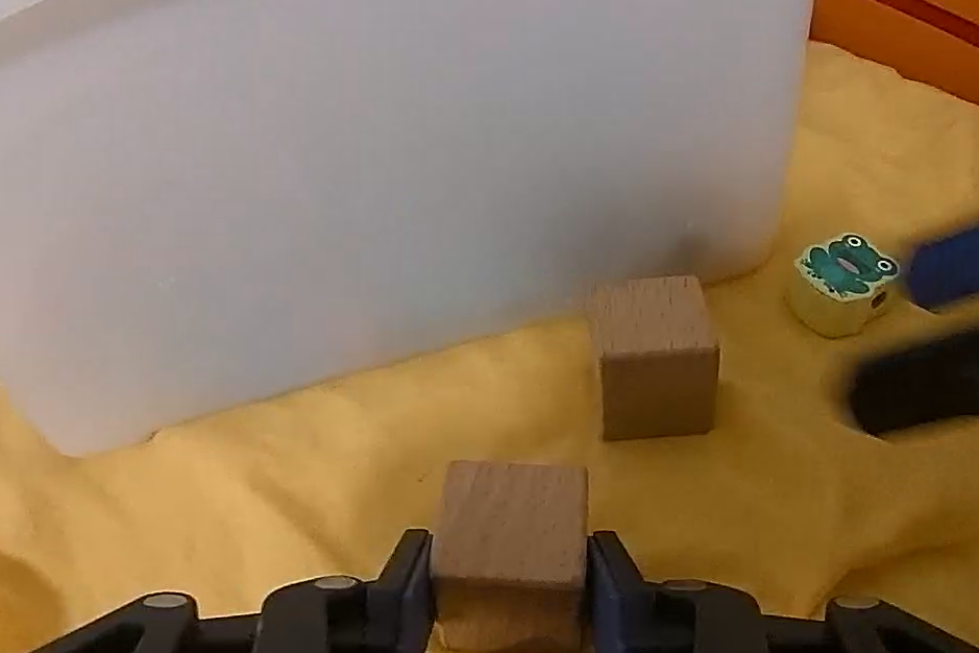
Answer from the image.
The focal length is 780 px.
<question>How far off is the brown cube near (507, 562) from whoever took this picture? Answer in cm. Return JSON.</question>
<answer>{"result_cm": 13.3}</answer>
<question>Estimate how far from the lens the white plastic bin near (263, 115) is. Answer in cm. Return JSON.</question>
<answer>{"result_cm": 15.1}</answer>
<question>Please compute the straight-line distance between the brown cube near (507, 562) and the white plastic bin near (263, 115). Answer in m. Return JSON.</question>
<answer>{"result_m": 0.102}</answer>
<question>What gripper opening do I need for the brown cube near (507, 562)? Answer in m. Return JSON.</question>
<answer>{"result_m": 0.027}</answer>
